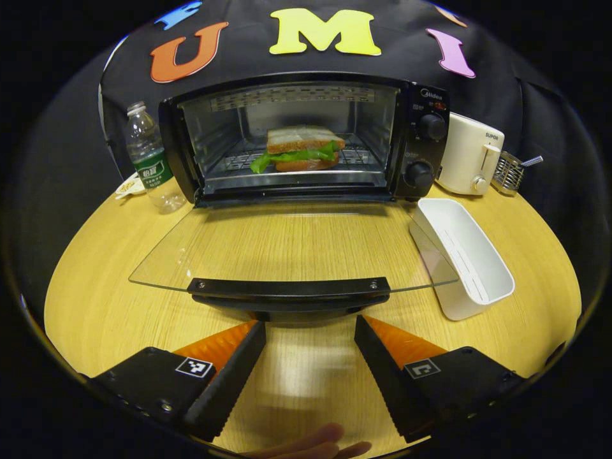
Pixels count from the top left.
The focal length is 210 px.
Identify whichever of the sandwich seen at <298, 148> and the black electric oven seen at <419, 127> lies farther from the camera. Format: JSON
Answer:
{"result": "sandwich"}
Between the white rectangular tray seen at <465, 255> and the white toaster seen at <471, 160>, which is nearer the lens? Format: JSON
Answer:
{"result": "white rectangular tray"}
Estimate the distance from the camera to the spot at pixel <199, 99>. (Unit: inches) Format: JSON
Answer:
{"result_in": 6.2}
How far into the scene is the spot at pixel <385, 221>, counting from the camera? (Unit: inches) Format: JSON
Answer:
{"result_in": 9.5}
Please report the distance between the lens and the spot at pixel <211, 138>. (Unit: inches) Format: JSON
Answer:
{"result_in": 9.8}
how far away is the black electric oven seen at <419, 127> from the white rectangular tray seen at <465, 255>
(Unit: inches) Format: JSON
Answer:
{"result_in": 6.7}
